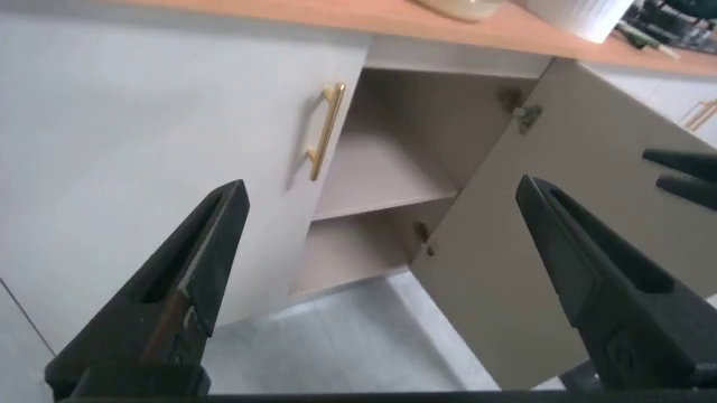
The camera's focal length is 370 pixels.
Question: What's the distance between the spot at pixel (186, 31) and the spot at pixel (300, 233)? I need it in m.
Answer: 0.392 m.

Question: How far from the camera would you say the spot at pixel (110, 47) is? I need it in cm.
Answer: 28.6 cm.

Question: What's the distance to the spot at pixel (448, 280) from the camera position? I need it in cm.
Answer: 91.9 cm.

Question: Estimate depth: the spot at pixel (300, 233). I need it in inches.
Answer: 25.2 in.

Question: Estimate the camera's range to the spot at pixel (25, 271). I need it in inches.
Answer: 16.7 in.

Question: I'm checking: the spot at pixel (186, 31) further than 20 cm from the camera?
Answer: Yes.

